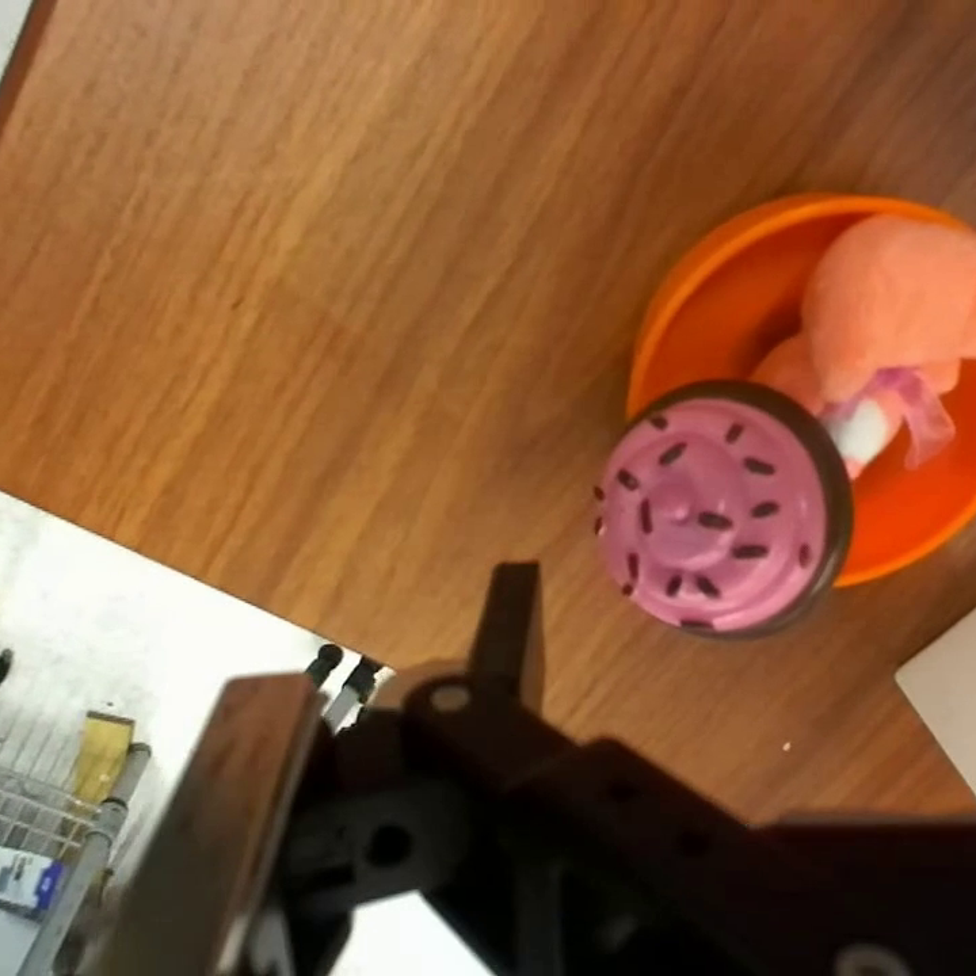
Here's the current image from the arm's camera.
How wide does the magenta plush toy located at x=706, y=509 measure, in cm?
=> about 4.6 cm
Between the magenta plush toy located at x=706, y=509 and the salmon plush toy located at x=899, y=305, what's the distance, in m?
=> about 0.052 m
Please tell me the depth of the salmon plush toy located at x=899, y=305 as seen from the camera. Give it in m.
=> about 0.181 m
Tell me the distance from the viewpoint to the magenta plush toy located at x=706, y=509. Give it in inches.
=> about 6.9 in
